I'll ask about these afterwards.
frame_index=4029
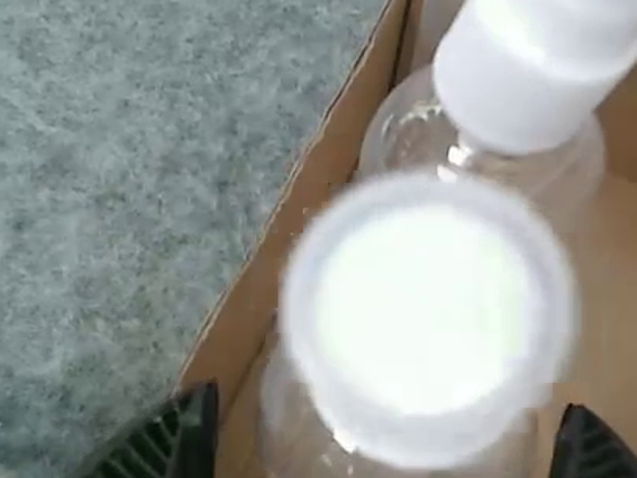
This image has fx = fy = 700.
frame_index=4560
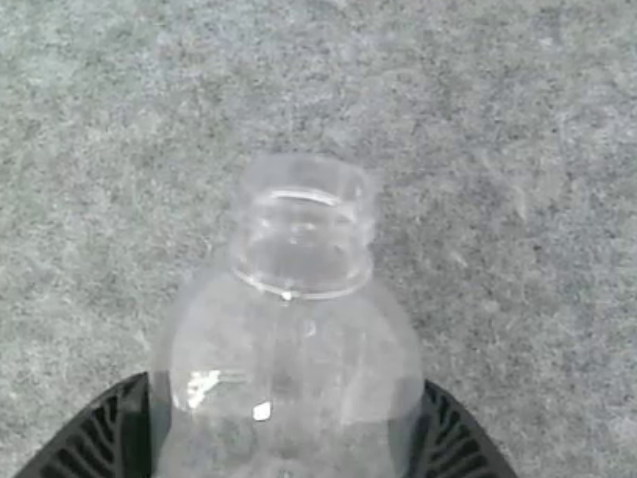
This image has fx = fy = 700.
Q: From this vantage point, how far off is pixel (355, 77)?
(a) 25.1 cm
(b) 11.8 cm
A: (a)
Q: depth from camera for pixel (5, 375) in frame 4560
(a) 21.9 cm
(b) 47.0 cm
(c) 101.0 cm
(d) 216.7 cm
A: (a)
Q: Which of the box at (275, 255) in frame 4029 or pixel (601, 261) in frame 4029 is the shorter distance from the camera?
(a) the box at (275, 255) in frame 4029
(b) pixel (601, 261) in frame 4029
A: (a)
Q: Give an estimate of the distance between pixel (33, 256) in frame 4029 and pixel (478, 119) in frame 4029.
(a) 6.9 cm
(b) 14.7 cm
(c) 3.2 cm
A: (b)
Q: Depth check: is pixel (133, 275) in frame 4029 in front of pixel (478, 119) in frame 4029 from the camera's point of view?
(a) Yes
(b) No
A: (b)
